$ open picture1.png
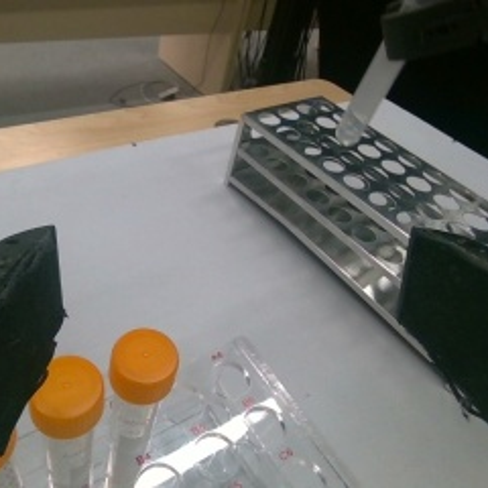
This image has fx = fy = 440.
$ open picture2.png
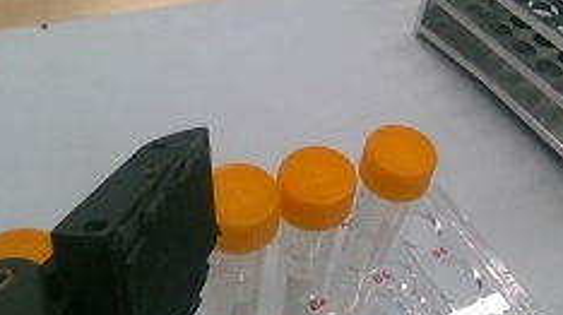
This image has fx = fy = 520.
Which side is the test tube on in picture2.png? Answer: Right.
